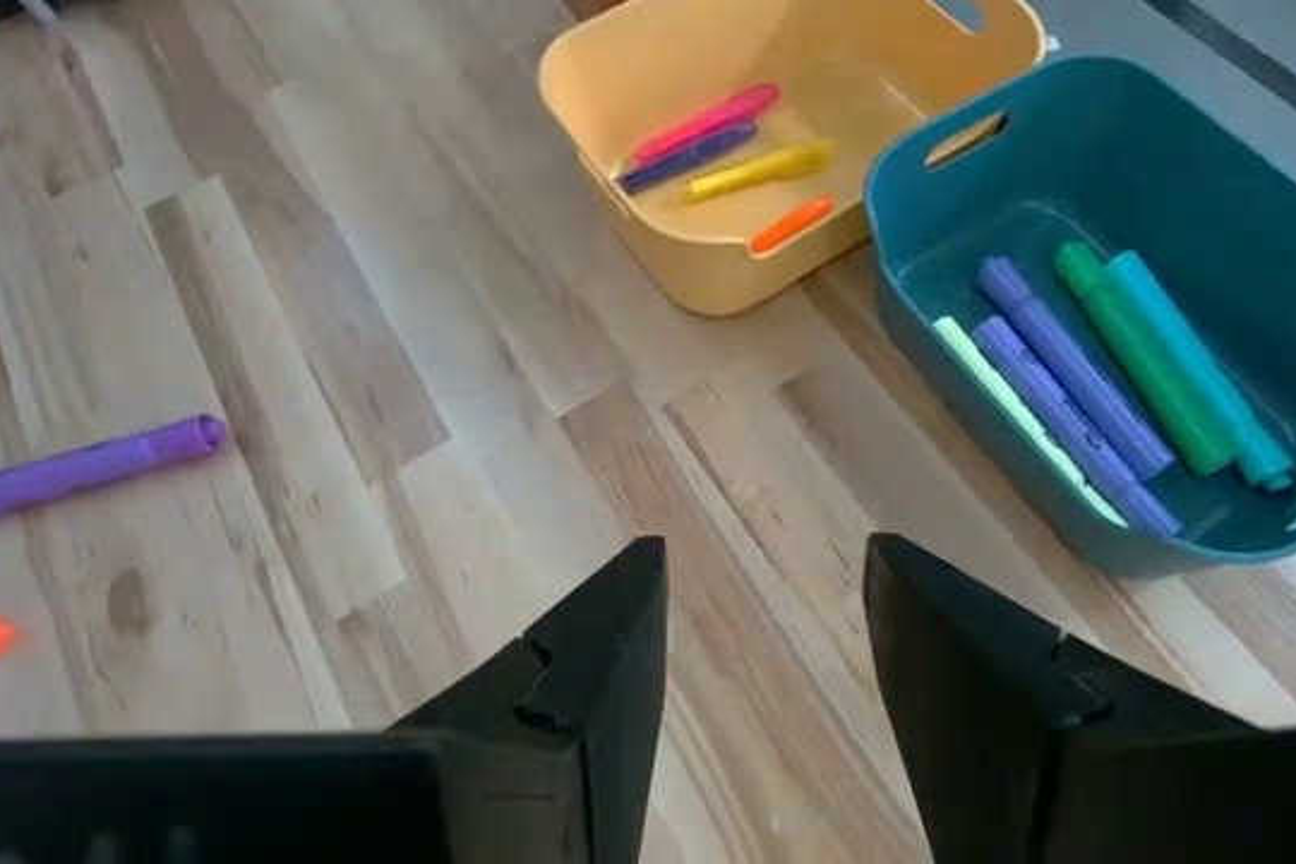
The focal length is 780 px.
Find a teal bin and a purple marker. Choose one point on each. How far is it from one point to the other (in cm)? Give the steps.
Teal bin: at (1110, 169), depth ≈ 36.0 cm
Purple marker: at (1136, 442), depth ≈ 32.1 cm
Offset across the image ≈ 12.7 cm
Depth offset = 36.0 − 32.1 = 3.9 cm
Distance = √(offset across the image² + depth offset²) = √(12.7² + 3.9²) = 13.3 cm
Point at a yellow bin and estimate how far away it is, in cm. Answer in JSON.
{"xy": [874, 63], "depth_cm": 43.1}
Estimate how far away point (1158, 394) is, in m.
0.331
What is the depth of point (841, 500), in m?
0.337
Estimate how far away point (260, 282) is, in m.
0.405
